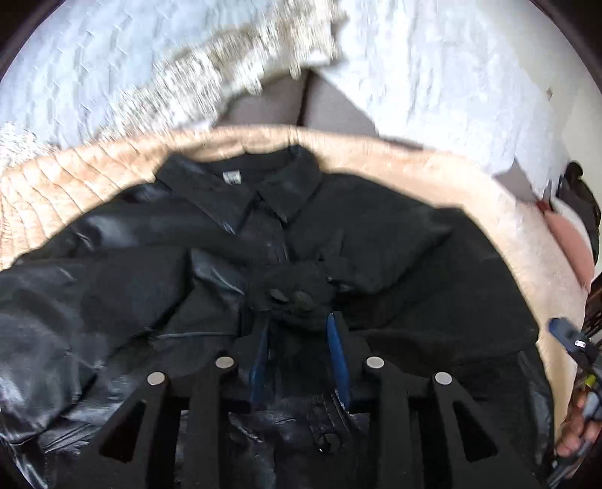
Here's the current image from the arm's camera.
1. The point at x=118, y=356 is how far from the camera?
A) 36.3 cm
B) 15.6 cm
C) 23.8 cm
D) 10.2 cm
D
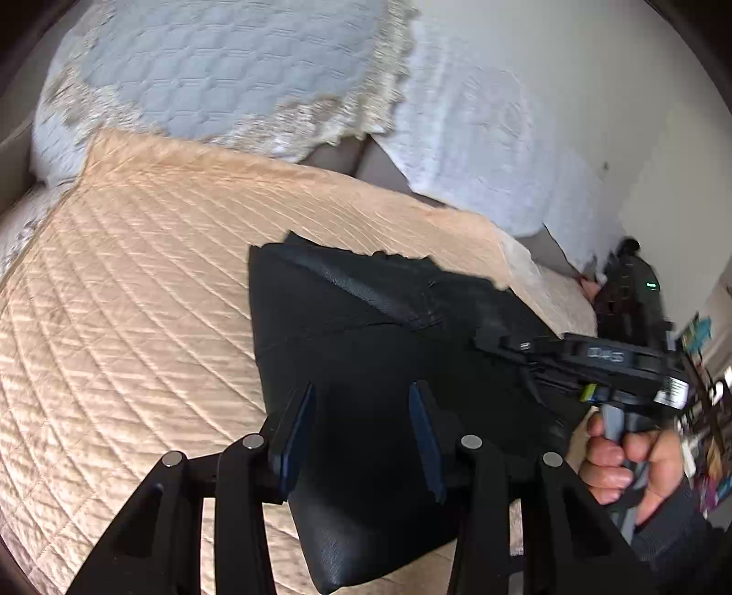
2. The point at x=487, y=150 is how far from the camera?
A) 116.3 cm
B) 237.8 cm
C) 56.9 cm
C
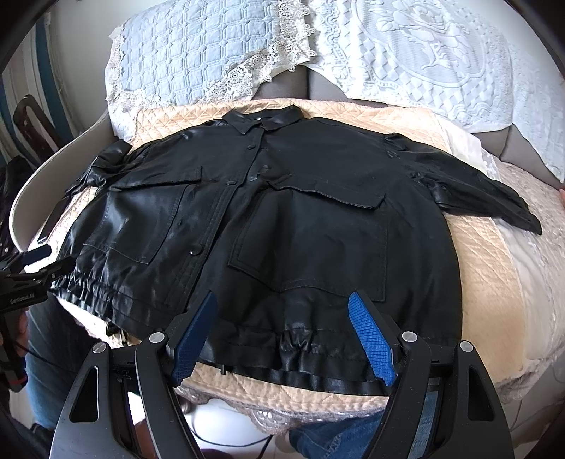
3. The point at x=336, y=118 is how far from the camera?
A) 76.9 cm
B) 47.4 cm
B
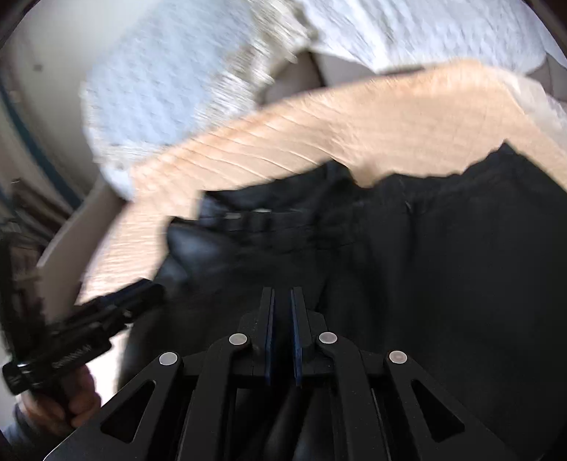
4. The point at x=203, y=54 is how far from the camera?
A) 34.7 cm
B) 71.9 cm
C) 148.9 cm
A
